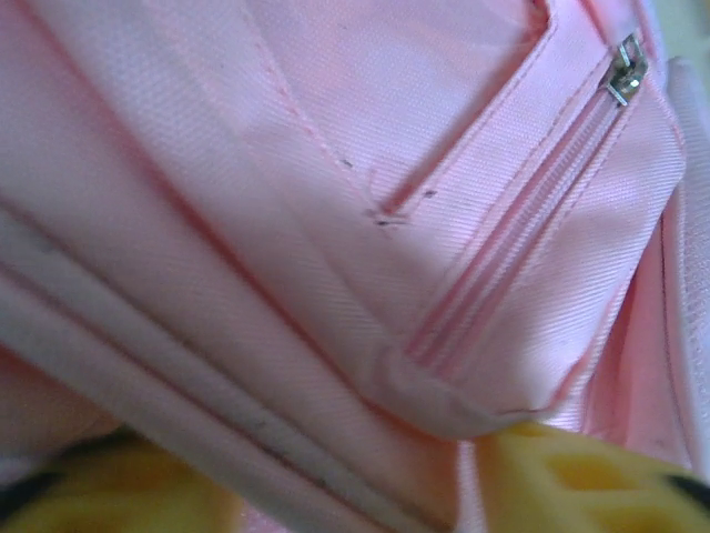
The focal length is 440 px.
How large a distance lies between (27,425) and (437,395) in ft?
0.22

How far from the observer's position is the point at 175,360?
6.5 cm

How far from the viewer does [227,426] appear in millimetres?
68

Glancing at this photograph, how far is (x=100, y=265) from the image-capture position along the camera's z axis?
0.06 m

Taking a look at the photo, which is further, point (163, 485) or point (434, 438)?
point (434, 438)

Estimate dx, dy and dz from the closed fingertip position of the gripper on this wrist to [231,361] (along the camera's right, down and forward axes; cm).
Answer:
(-2.0, -2.0, -2.5)

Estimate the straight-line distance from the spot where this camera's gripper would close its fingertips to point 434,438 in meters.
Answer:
0.02

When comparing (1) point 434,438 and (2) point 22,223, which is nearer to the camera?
(2) point 22,223

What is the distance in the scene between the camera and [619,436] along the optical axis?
14.5 cm

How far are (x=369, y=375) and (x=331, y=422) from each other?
12 mm

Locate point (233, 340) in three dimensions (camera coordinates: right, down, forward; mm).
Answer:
(-19, 11, 69)

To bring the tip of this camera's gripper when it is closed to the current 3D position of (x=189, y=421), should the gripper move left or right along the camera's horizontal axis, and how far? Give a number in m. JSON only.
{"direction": "left", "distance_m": 0.026}

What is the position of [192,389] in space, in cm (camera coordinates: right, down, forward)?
(-2.4, 1.8, 6.6)

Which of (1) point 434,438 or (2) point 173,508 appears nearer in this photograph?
(2) point 173,508

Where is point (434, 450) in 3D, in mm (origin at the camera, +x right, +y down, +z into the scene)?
(15, 34, 82)

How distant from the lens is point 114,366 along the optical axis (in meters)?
0.06

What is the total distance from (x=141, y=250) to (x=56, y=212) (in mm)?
12

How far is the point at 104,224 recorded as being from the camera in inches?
2.53

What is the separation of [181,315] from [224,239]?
0.01 meters

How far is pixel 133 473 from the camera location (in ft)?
0.21

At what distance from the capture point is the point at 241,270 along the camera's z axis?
7.6 centimetres

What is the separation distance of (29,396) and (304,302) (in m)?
0.04

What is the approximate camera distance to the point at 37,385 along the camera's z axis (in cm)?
6.2

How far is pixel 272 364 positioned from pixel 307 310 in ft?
0.04
